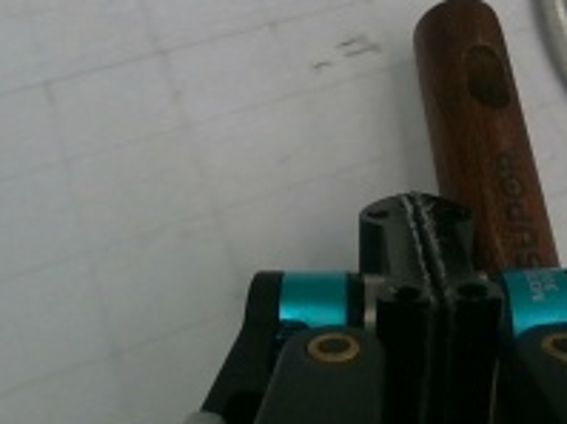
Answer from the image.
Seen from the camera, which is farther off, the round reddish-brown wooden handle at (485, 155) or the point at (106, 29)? the point at (106, 29)
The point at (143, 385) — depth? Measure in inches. 4.1 in
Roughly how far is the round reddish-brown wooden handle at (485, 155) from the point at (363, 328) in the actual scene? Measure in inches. 1.4 in
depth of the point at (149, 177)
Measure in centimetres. 12.1 cm
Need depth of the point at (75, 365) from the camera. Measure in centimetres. 10.6 cm
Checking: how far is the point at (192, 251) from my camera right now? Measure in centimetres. 11.4 cm
